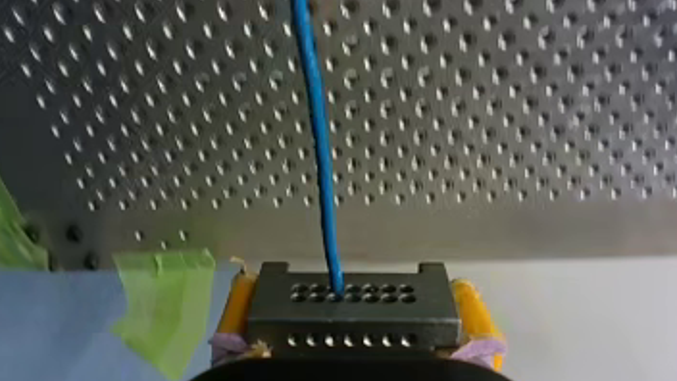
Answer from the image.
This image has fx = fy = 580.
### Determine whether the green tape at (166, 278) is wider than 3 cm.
Yes

